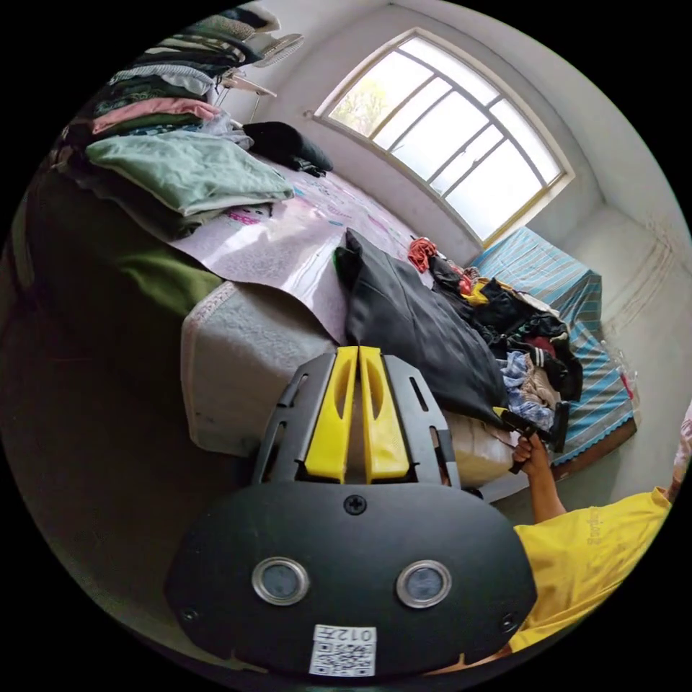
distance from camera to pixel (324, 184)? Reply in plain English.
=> Maybe 104 centimetres.
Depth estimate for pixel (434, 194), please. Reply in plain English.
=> It's 209 centimetres away.
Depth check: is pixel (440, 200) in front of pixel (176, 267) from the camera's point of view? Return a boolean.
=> false
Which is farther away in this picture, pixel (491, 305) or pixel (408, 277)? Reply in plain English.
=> The farther one is pixel (491, 305).
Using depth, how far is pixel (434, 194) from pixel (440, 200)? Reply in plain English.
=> I get 12 centimetres.
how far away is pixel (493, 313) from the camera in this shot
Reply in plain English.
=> Around 111 centimetres.
